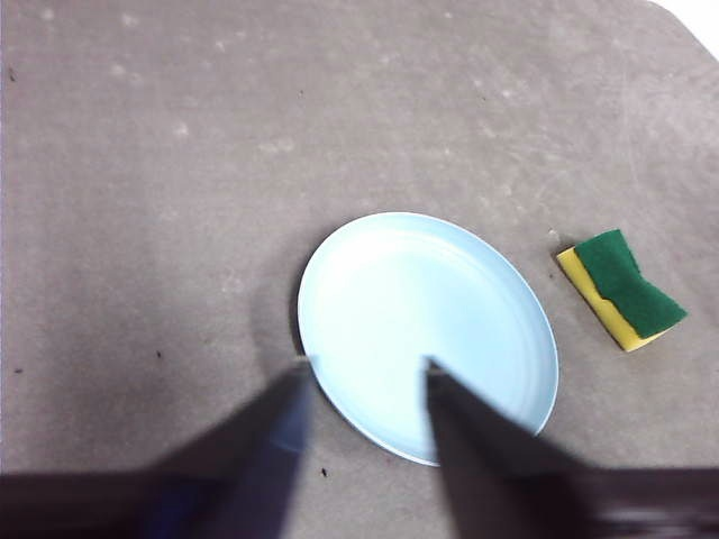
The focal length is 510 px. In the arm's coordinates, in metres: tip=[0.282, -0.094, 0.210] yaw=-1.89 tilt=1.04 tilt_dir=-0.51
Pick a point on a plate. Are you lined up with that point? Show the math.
Plate: at (427, 331)
Going straight down, the gripper lands at: (260, 528)
Error right in the image ~ 0.108 m
Error up in the image ~ 0.138 m
Image right, in the arm's axes = (cos(yaw), sin(yaw)) = (cos(-1.89), sin(-1.89)) = (-0.314, -0.949)
Image up, in the arm's axes = (-sin(yaw), cos(yaw)) = (0.949, -0.314)
Move = error right * image right + error up * image up = 0.108 * (-0.314, -0.949) + 0.138 * (0.949, -0.314) = (0.097, -0.146) m
Target = tip + move = (0.282, -0.094) + (0.097, -0.146) = (0.379, -0.240) m
Length of the move = sqrt(0.097**2 + (-0.146)**2) = 0.175 m
Lined up (within 0.02 m)? 0.175 >= 0.02, so no
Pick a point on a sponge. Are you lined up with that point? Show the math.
Sponge: at (622, 289)
Going straight down, the gripper lands at: (260, 528)
Error right in the image ~ 0.281 m
Error up in the image ~ 0.194 m
Image right, in the arm's axes = (cos(yaw), sin(yaw)) = (cos(-1.89), sin(-1.89)) = (-0.314, -0.949)
Image up, in the arm's axes = (-sin(yaw), cos(yaw)) = (0.949, -0.314)
Move = error right * image right + error up * image up = 0.281 * (-0.314, -0.949) + 0.194 * (0.949, -0.314) = (0.096, -0.328) m
Target = tip + move = (0.282, -0.094) + (0.096, -0.328) = (0.378, -0.422) m
Length of the move = sqrt(0.096**2 + (-0.328)**2) = 0.342 m
Lined up (within 0.02 m)? 0.342 >= 0.02, so no
